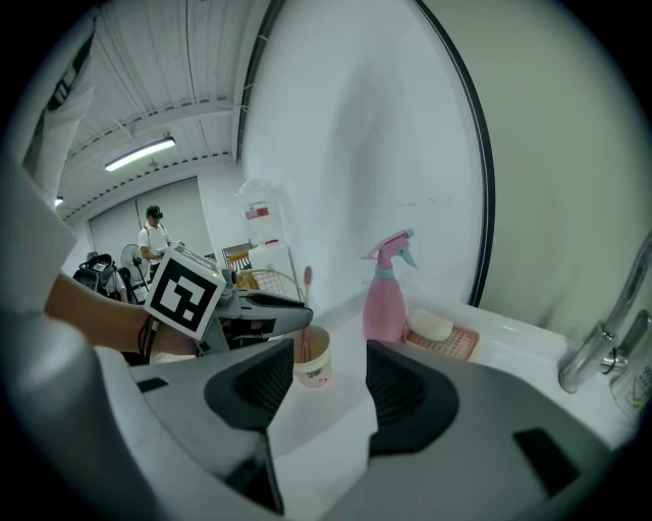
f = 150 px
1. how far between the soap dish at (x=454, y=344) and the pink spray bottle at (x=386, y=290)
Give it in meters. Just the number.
0.15
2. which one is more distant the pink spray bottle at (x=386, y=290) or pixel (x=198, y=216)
pixel (x=198, y=216)
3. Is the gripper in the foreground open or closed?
It is open.
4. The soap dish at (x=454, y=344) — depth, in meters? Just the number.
0.19
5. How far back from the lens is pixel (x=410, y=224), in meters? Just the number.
0.31
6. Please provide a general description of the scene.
The photo shows a white washbasin area viewed through a wide-angle lens, with a gripper in the foreground and toiletry and cleaning items resting on the ledge. A metal faucet stands on the right, and a large mirror with a dark frame is mounted on the wall behind. The reflection shows a room with a white ceiling, a lit lamp and a person wearing a dark cap.
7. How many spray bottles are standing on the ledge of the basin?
There is one spray bottle on the ledge.
